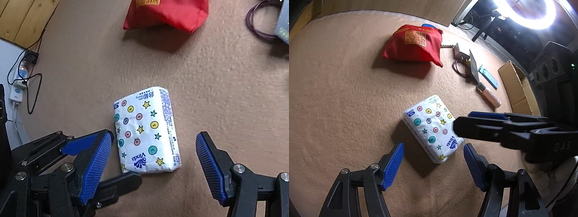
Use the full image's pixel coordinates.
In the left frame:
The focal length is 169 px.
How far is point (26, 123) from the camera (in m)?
0.390
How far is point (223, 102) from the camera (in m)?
0.137
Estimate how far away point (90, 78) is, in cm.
24.7
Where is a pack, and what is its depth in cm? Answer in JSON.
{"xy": [146, 133], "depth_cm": 13.7}
